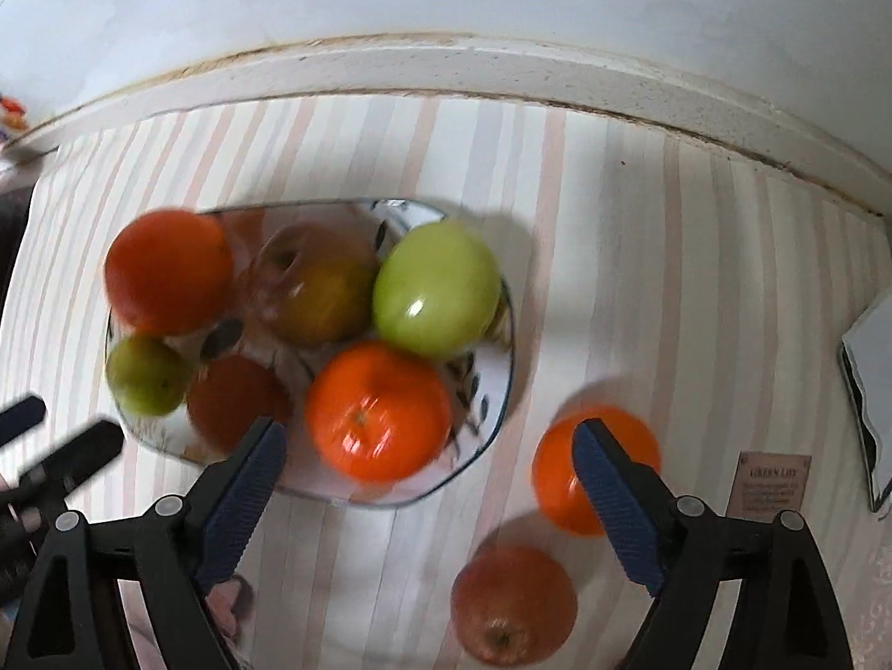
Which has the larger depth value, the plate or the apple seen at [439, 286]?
The plate

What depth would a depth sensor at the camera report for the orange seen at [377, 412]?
6 in

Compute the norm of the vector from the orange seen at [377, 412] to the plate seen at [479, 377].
2 in

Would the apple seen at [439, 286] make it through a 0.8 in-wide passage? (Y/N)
N

